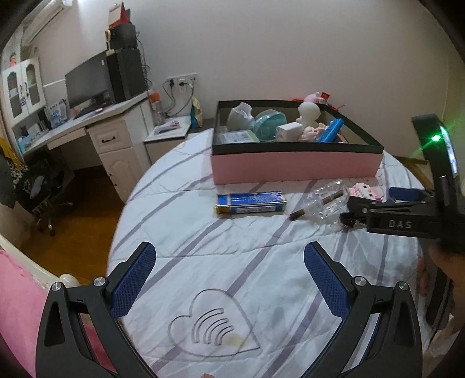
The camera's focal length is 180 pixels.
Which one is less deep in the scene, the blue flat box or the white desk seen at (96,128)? blue flat box
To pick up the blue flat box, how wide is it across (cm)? 2.2
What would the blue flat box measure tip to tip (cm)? 7.8
